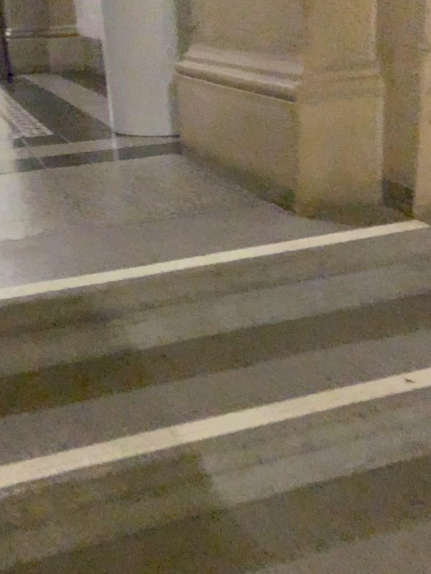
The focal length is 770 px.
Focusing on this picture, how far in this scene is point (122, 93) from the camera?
2710mm

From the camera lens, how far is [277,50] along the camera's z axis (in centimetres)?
165

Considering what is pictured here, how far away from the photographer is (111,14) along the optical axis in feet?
8.65

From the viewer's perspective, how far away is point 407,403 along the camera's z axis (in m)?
1.25

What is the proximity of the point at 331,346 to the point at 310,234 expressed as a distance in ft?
0.76

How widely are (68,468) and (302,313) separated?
0.62 m

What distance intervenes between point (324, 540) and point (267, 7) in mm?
1122

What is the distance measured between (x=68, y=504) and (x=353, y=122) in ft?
3.29

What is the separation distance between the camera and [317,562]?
1.08 meters

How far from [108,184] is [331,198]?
62cm

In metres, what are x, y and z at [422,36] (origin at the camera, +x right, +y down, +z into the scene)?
(0.39, -0.47, 1.46)

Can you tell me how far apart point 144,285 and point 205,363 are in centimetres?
18

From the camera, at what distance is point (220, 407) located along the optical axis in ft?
3.94

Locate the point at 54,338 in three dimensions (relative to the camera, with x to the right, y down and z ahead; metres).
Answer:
(-0.28, 0.09, 1.35)

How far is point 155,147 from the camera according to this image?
2.42 m

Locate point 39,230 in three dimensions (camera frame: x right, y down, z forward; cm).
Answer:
(-37, -12, 162)

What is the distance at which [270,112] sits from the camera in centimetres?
167

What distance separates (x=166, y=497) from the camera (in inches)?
46.3
